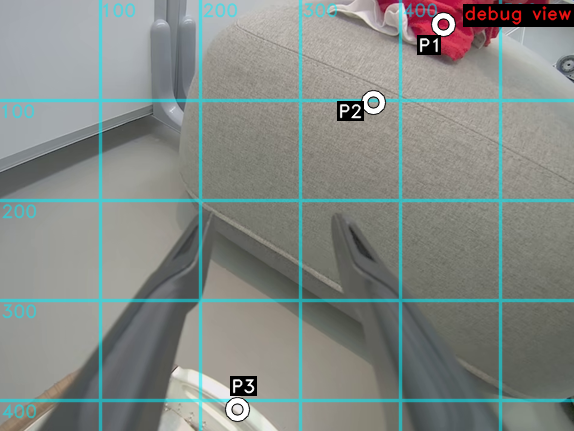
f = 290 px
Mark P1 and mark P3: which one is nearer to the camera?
Going with mark P3.

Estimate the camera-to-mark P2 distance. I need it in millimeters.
It's roughly 250 mm from the lens.

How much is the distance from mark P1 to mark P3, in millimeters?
approx 357 mm

